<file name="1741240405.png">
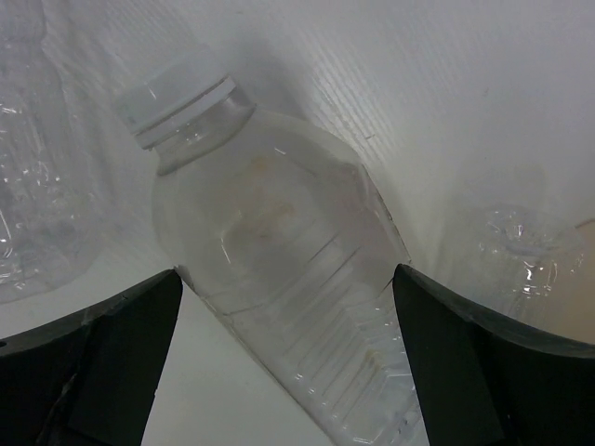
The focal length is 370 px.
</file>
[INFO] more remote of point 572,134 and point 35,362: Point 572,134.
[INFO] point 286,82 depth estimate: 0.179 m.
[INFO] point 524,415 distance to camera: 0.063 m.
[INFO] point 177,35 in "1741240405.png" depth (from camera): 0.163 m.
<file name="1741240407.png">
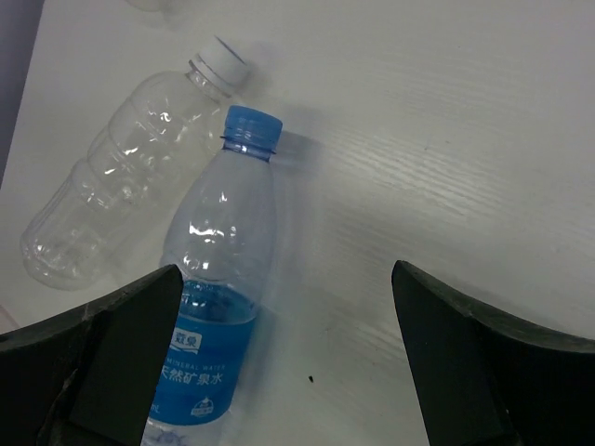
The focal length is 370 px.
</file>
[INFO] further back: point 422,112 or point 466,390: Point 422,112.
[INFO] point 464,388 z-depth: 0.085 m.
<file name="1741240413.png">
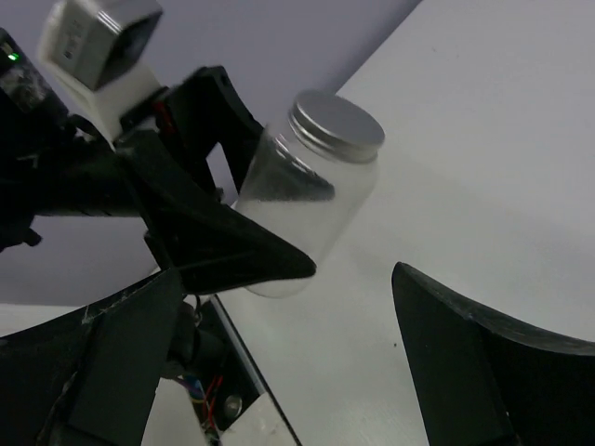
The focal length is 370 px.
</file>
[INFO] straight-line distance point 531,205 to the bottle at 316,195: 0.333 m.
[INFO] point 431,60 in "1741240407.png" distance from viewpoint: 0.197 m.
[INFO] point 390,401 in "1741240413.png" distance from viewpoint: 0.387 m.
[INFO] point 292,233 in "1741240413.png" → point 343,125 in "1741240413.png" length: 0.063 m.
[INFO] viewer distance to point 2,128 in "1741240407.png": 0.433 m.
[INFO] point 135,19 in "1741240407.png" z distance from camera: 0.319 m.
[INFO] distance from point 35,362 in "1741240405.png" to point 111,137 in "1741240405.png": 0.140 m.
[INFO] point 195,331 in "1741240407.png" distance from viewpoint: 0.197 m.
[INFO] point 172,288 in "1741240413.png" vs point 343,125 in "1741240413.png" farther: Point 343,125 in "1741240413.png".
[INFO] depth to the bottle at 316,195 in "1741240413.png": 0.190 m.
